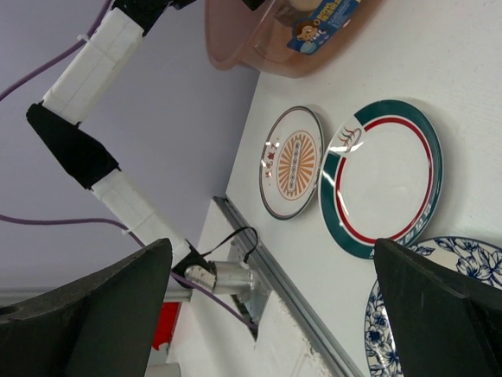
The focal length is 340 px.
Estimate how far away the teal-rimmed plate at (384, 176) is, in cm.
40.5
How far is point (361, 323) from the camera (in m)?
0.429
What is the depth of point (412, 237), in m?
0.362
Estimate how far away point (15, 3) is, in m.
0.599
